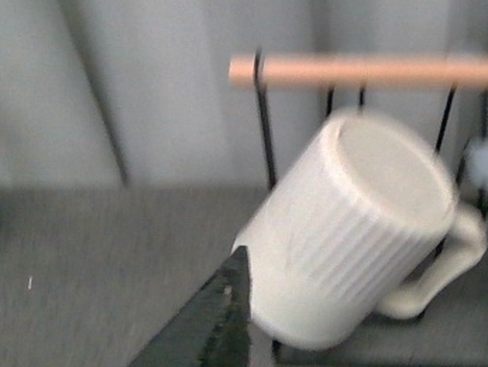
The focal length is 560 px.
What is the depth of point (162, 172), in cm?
48.9
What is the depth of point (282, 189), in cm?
26.4
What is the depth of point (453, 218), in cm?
25.3
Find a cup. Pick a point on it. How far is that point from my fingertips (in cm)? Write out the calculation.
Where the fingertips would meet: pixel (362, 260), depth ≈ 10.0 cm
Cup: pixel (366, 203), depth ≈ 22.8 cm
Forward = object depth − fingertip depth = 22.8 − 10.0 = 12.8 cm
Right of the fingertips ≈ 1.1 cm
Down from the fingertips ≈ 0.6 cm
Straight-line distance = √(forward² + right² + down²) = √(12.8² + 1.1² + 0.6²) = 12.9 cm
